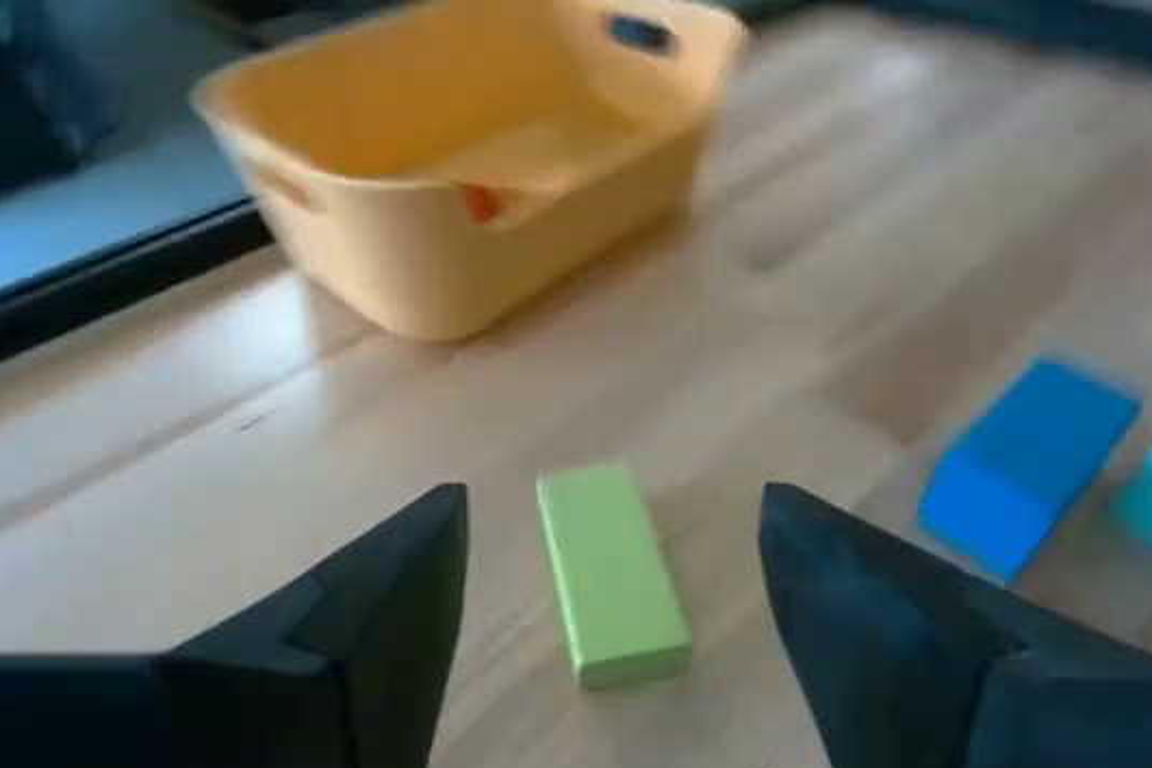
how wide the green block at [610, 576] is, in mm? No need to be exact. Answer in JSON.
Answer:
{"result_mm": 31}
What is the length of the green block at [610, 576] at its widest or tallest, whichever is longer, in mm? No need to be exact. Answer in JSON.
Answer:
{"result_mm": 63}
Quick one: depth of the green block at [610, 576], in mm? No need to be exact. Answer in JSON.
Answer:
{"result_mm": 190}
